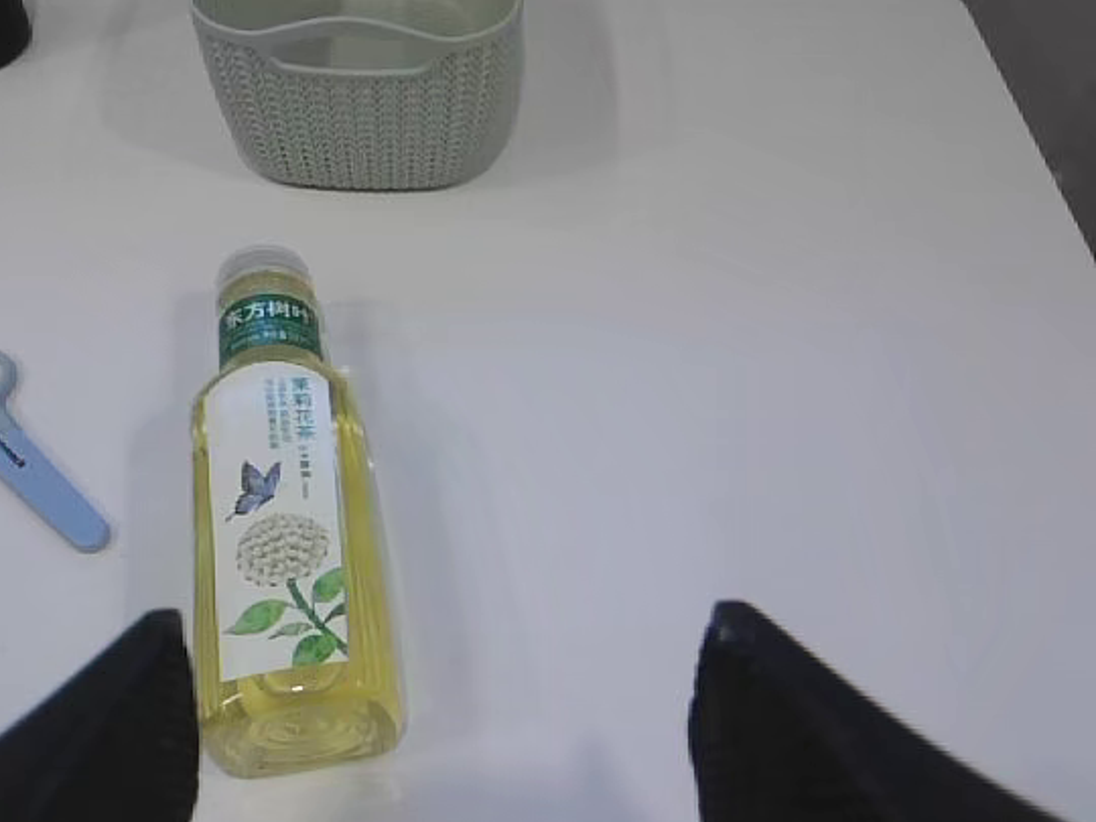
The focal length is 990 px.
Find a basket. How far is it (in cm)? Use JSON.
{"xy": [358, 86], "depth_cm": 44.0}
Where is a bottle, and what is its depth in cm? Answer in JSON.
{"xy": [293, 534], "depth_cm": 31.3}
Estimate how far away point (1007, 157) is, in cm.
53.4
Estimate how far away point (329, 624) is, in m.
0.295
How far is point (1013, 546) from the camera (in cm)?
38.8
